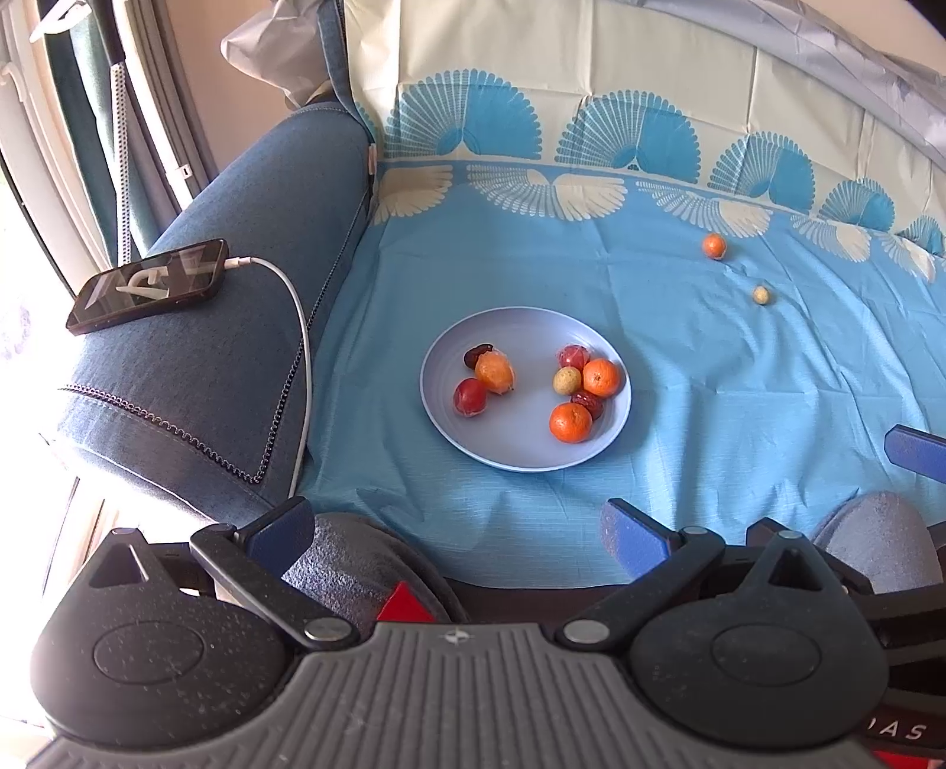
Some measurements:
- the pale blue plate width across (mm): 199
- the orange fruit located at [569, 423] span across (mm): 37
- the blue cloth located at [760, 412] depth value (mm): 392
